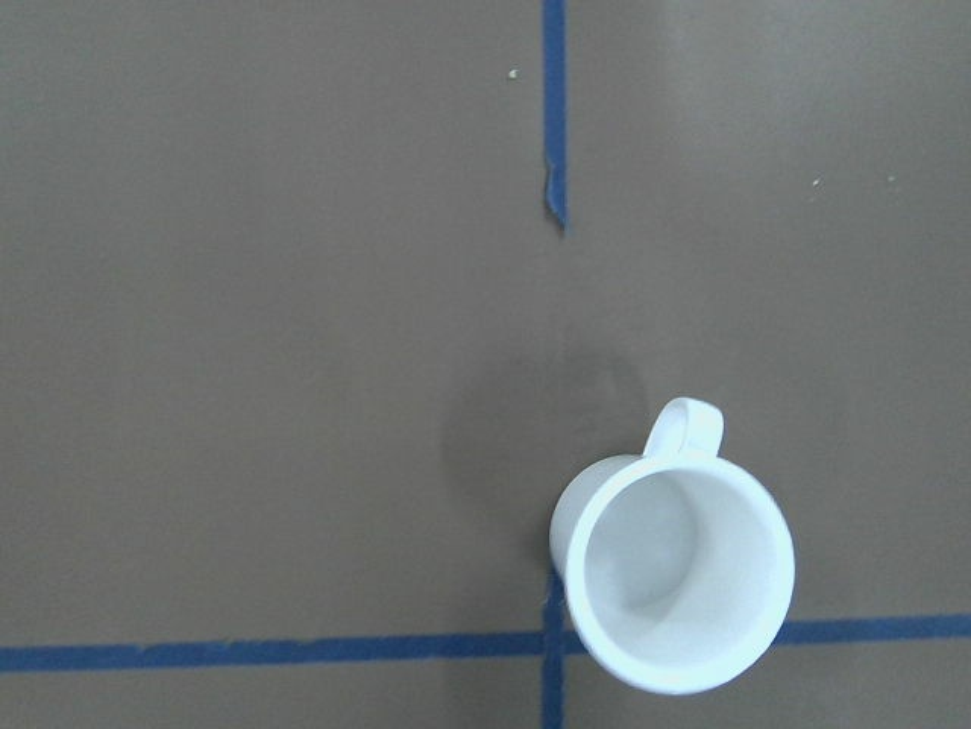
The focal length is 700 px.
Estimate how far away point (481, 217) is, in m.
0.314
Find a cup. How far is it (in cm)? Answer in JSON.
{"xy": [672, 545], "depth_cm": 29.8}
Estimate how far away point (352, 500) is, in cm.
30.7
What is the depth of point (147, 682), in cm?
30.2
